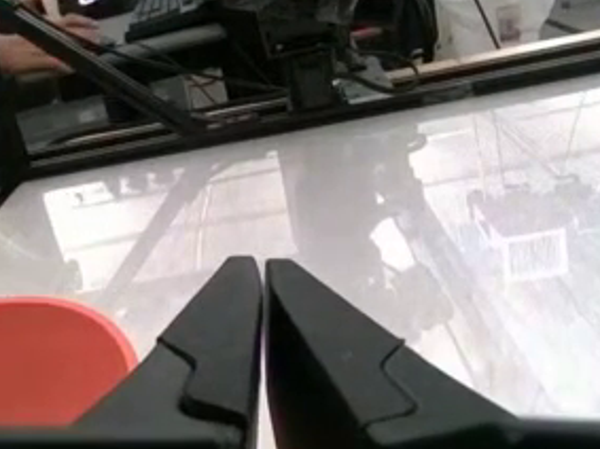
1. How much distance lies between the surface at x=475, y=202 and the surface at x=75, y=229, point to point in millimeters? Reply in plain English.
The distance is about 385 mm.
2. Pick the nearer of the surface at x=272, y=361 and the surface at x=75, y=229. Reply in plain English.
Pretty sure it's the surface at x=272, y=361.
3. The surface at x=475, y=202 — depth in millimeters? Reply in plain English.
599 mm, roughly.
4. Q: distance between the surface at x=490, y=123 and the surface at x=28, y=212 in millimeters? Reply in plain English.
Somewhere around 514 mm.
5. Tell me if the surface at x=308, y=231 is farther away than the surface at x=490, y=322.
yes
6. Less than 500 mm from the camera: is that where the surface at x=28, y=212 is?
no
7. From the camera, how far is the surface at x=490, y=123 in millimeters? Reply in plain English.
The depth is 756 mm.
